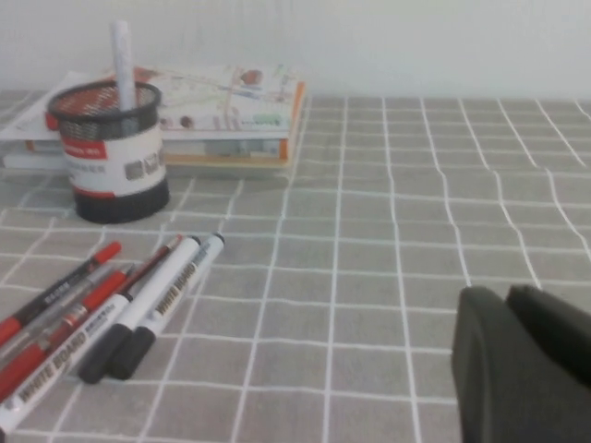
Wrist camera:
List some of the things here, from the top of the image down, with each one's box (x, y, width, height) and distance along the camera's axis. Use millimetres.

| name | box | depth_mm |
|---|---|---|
| whiteboard marker | [110, 20, 27, 92] | 473 |
| book | [0, 65, 306, 102] | 554 |
| black mesh pen holder | [47, 81, 123, 143] | 464 |
| whiteboard marker | [109, 233, 115, 146] | 330 |
| whiteboard marker | [78, 237, 122, 147] | 331 |
| red pen | [0, 242, 121, 104] | 372 |
| red pen | [0, 266, 132, 136] | 334 |
| whiteboard marker | [0, 293, 128, 150] | 315 |

